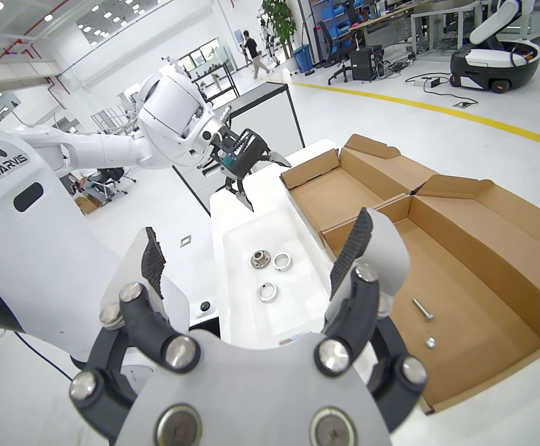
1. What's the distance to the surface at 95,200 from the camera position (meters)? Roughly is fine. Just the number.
3.7
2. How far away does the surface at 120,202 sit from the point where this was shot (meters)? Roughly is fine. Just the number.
3.6
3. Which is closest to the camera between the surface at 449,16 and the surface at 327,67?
surface at 449,16
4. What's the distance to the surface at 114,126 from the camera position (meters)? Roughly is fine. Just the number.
5.4
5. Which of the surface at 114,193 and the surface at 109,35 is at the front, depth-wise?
surface at 114,193
